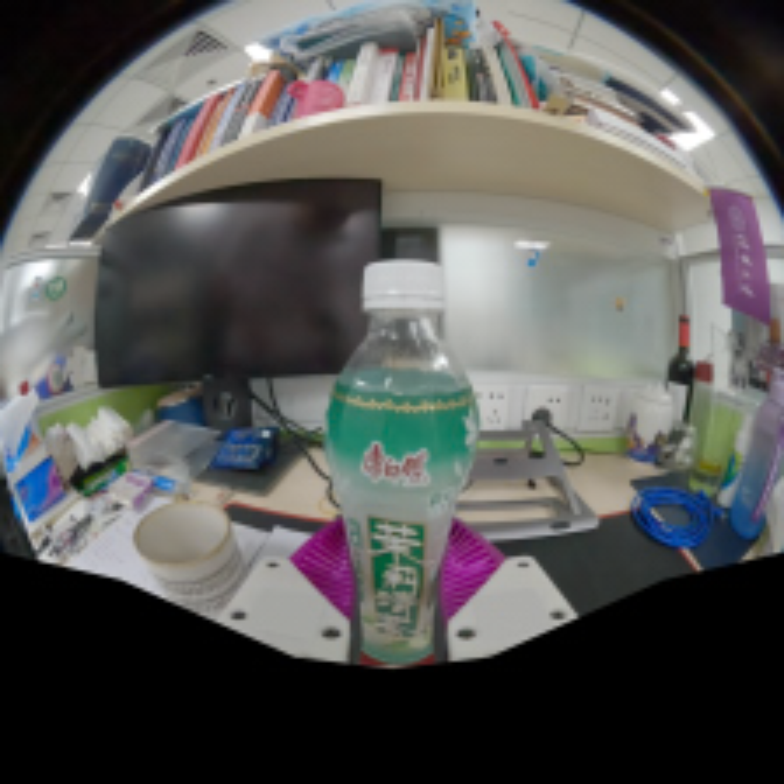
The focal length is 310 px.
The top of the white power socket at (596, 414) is 124 mm above the table.
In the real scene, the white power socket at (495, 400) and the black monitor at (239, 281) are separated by 461 mm, point to point.
